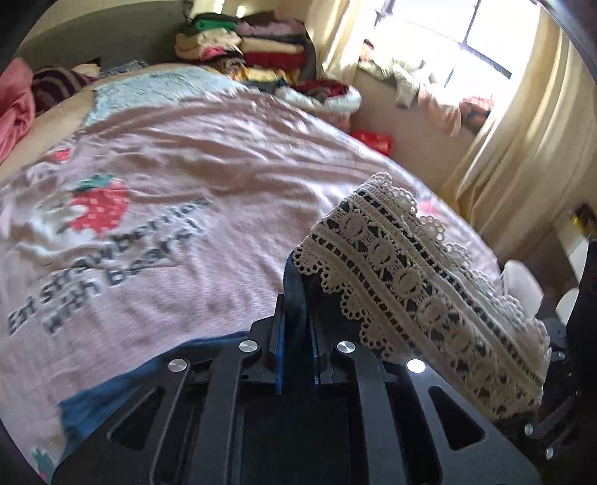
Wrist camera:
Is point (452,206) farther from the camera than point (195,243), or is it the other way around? point (452,206)
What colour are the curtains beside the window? Cream
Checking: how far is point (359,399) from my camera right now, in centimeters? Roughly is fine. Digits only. 5
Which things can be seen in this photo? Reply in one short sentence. There is a bed with a printed sheet, a stack of folded clothes, pillows, a window with curtains, dark fabric with lace trim, and a black gripper.
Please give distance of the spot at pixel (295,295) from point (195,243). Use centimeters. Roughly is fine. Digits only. 13
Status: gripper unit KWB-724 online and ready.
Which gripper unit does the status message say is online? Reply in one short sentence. The gripper unit online is KWB-724.
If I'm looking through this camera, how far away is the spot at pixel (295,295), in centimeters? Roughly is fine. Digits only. 11
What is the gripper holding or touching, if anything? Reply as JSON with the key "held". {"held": "dark blue fabric with white lace trim"}
